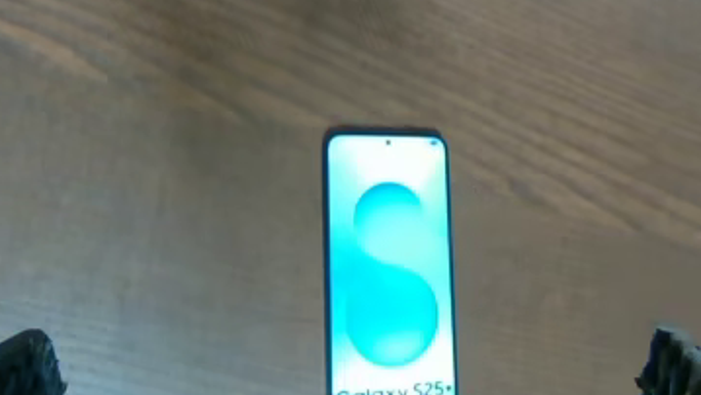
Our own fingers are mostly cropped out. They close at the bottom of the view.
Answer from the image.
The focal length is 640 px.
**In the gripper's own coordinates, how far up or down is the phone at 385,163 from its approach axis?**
Down: 0.094 m.

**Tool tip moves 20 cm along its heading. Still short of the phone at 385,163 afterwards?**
Yes.

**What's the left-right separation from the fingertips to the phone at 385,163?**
Right: 0.013 m.

